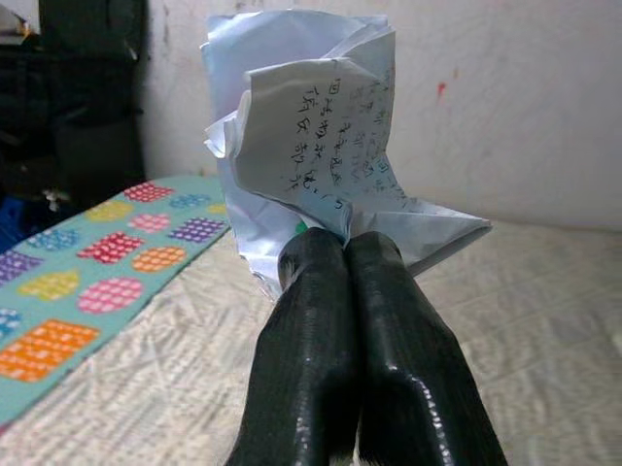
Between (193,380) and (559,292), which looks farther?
(559,292)

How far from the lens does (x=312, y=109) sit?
0.11m

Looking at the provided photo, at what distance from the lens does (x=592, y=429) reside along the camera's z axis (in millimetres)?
559

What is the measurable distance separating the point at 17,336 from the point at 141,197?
0.63 m

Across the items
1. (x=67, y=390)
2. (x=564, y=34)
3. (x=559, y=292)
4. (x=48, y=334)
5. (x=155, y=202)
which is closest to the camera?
(x=67, y=390)

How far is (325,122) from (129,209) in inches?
47.93

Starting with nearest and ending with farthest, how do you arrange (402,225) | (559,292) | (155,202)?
(402,225) < (559,292) < (155,202)

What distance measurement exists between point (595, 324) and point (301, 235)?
88.9cm

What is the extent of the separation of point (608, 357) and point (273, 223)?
0.81 m

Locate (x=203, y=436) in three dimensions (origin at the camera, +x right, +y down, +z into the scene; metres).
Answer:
(-0.143, 0.279, 0.537)

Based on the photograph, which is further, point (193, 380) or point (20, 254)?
point (20, 254)

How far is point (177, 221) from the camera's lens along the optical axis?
113.7 cm

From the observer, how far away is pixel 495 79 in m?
1.09

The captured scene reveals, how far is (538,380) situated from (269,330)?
721 mm

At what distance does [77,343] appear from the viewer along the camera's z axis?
0.70 metres

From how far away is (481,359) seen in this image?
674 millimetres

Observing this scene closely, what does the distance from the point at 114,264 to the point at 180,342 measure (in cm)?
35.1

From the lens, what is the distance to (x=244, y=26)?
0.11 m

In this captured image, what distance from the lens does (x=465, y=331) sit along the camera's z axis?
0.74 meters

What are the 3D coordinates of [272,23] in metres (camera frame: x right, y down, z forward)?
(-0.010, -0.060, 0.113)

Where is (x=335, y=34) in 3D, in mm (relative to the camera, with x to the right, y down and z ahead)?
(8, -59, 118)

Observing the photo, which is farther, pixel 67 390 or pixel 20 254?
pixel 20 254

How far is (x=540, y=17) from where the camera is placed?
39.37 inches
